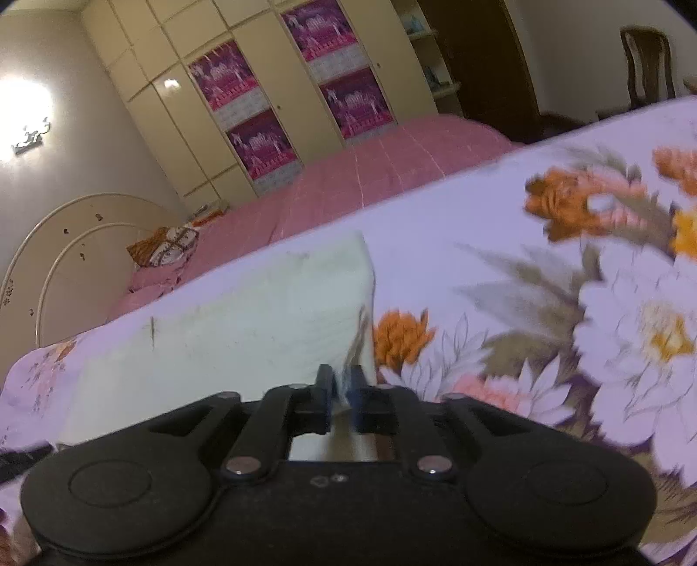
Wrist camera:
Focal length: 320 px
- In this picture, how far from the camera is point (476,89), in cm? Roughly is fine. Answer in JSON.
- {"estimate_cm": 218}
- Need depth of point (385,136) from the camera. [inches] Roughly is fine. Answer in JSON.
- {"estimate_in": 63}
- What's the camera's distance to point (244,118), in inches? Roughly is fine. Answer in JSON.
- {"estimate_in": 75}
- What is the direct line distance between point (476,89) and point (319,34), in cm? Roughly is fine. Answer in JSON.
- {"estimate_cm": 141}
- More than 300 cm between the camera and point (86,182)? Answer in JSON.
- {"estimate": false}
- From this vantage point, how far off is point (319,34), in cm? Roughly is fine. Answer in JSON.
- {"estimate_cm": 159}
